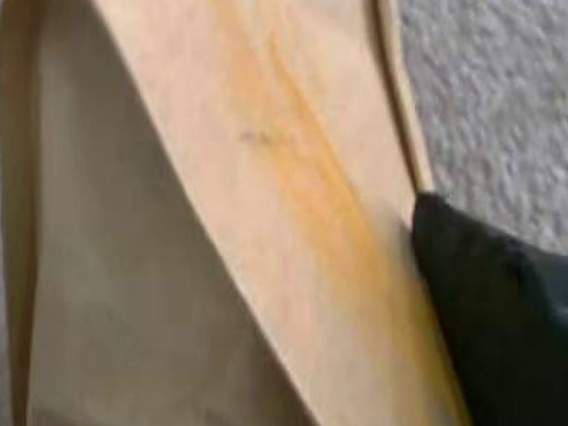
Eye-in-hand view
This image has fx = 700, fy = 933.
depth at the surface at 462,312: 12.3 cm.
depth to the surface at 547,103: 20.9 cm.
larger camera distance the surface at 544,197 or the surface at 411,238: The surface at 544,197.
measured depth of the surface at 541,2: 22.0 cm.
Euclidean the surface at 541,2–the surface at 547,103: 2.6 cm.
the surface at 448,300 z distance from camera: 12.7 cm.
